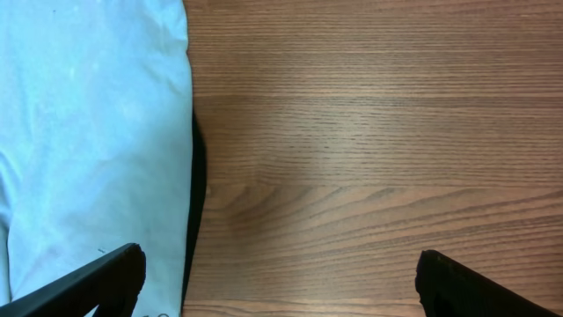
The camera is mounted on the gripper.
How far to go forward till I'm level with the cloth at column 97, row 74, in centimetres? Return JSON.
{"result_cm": 18.8}
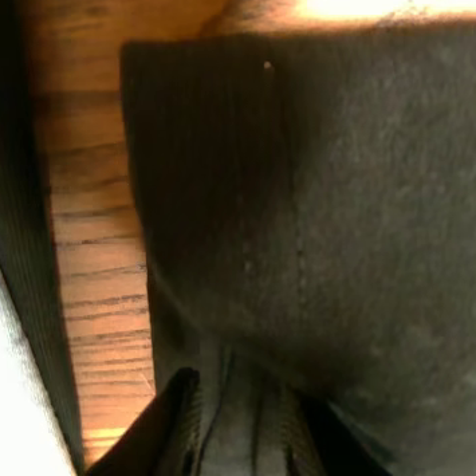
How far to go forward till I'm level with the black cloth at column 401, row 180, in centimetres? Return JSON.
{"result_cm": 0.6}
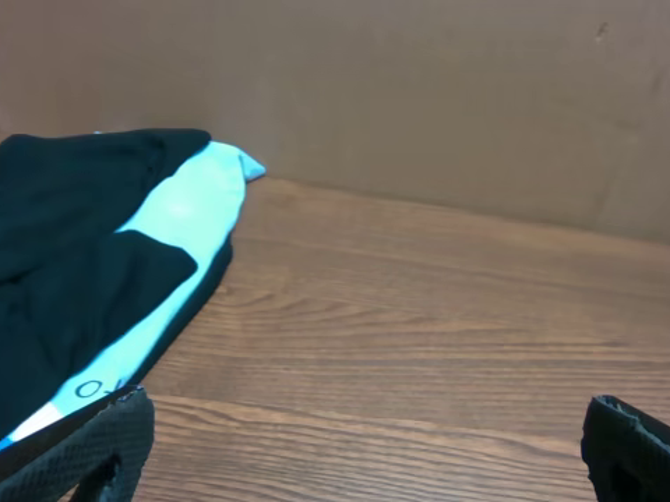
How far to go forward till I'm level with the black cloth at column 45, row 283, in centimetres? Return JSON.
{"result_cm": 18.4}
